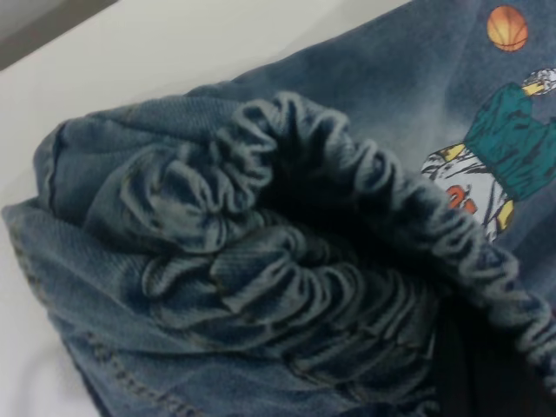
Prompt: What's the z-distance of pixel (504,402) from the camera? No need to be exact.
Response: 8 cm, roughly.

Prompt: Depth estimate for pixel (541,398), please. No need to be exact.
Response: Close to 9 cm.

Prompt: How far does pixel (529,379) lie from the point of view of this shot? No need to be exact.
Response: Approximately 9 cm.

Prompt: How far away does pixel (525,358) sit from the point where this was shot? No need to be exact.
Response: Looks like 10 cm.

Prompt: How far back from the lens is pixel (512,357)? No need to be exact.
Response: Looks like 10 cm.

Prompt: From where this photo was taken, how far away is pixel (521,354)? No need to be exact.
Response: It's about 10 cm away.

